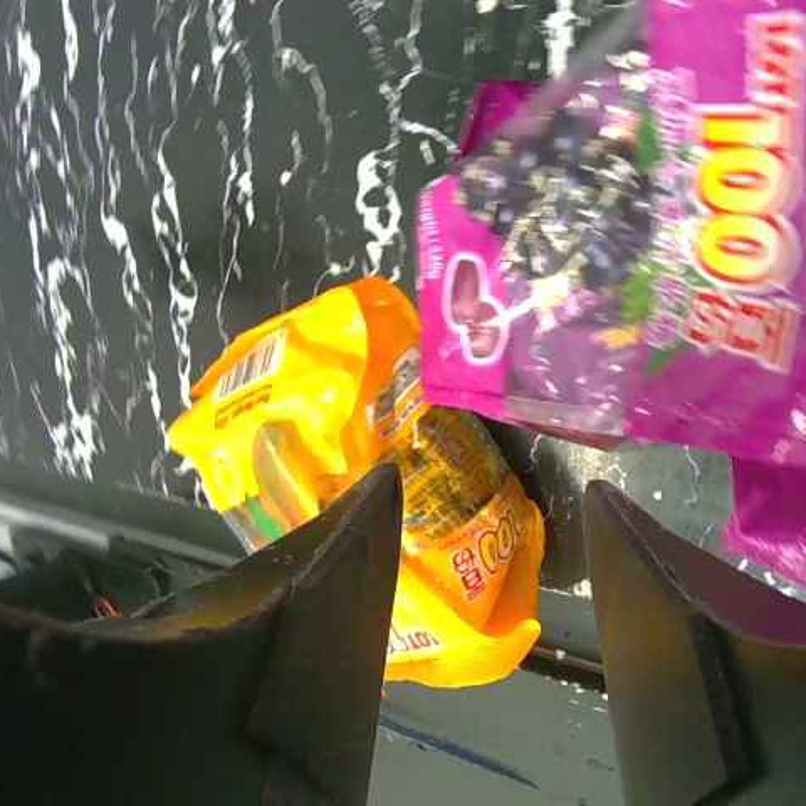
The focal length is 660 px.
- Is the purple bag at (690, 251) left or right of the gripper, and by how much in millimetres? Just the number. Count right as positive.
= 54
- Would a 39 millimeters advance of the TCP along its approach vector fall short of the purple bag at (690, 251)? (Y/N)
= Y
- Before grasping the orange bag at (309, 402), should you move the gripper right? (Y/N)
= N
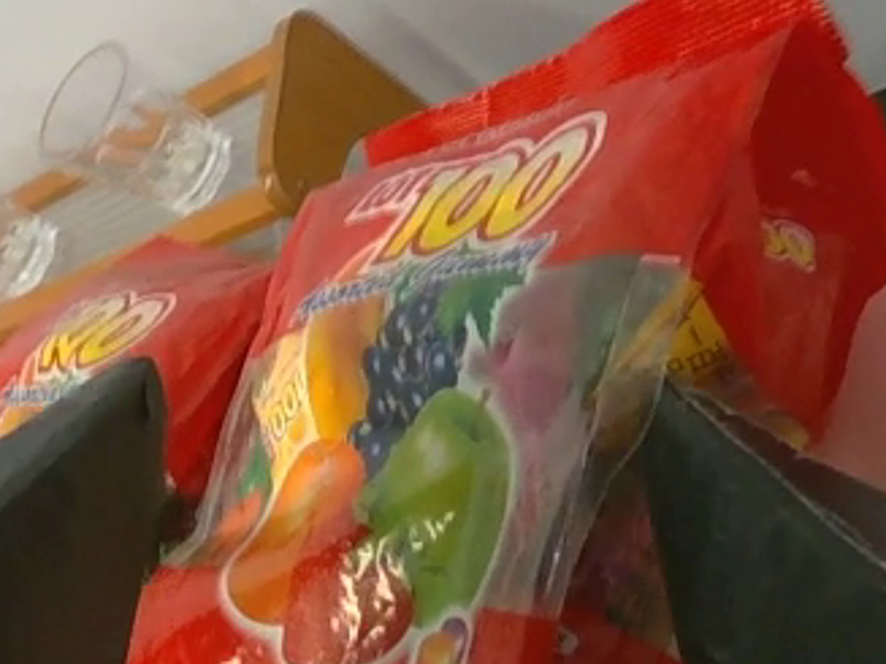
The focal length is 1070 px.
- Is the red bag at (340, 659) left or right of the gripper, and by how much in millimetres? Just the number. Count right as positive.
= -8
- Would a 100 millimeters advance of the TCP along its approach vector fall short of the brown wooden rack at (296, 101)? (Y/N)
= Y
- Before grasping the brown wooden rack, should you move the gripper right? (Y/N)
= N
